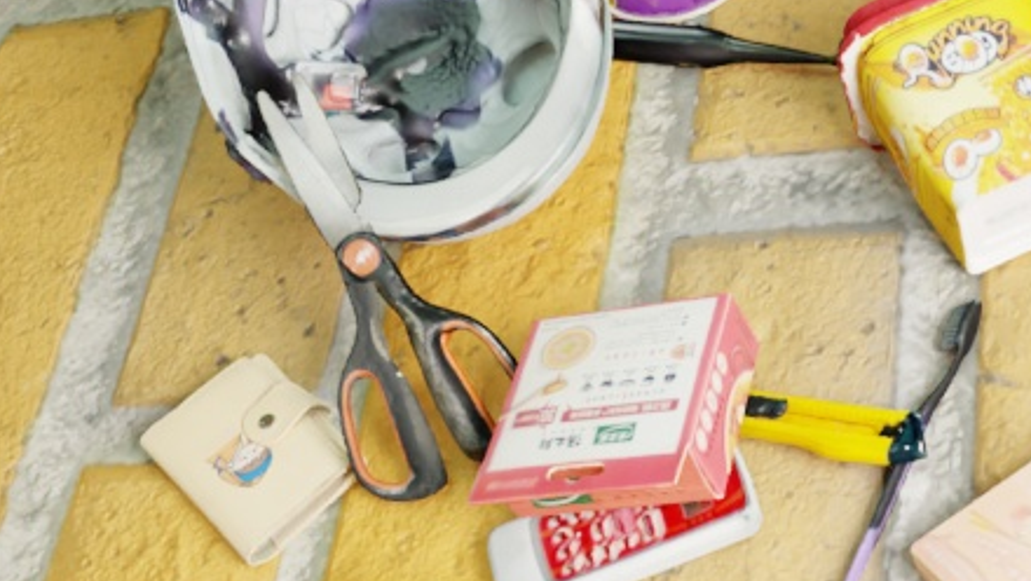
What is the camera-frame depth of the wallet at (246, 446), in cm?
114.5
